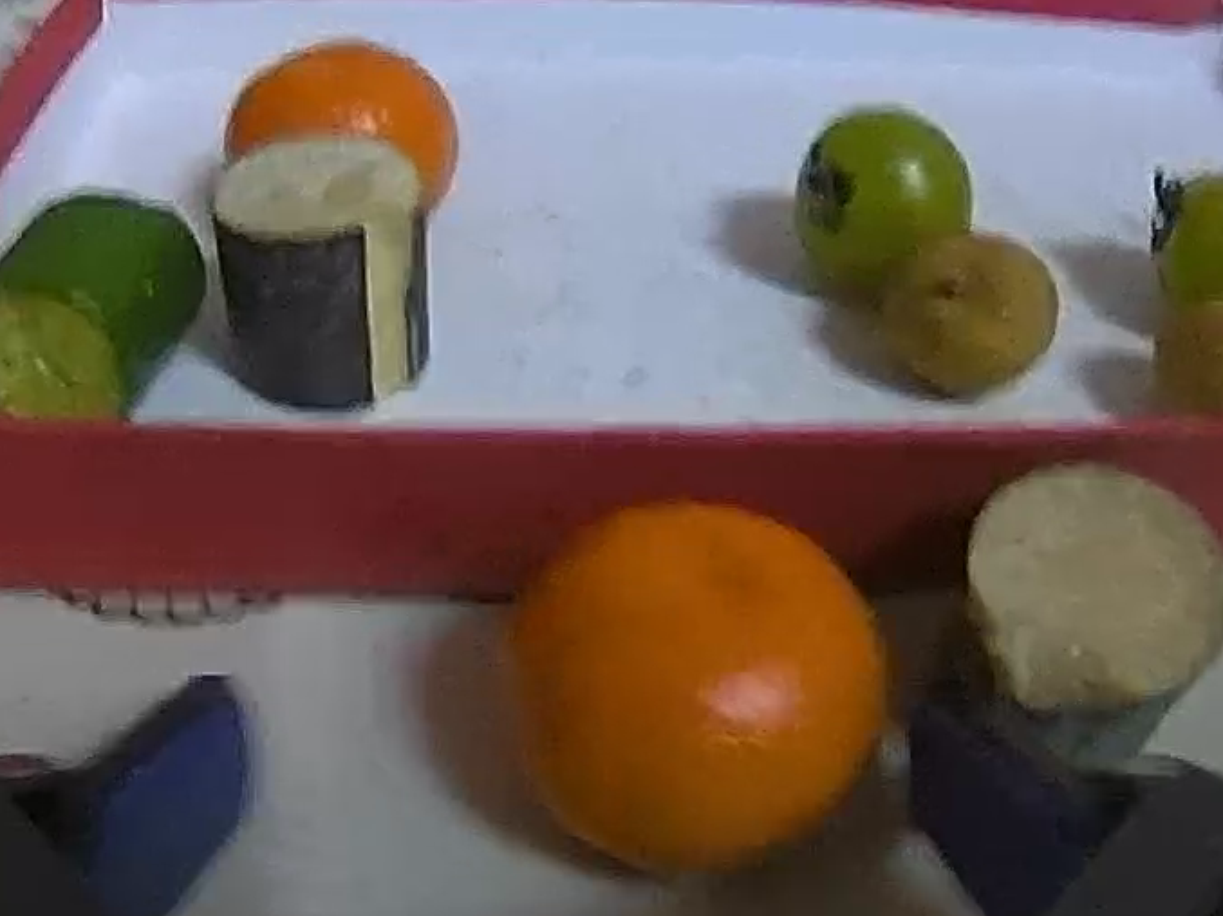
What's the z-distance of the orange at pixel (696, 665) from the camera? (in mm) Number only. 139
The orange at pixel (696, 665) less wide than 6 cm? Yes
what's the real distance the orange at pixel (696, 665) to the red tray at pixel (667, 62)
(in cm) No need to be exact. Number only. 22
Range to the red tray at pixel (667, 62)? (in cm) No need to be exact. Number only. 33
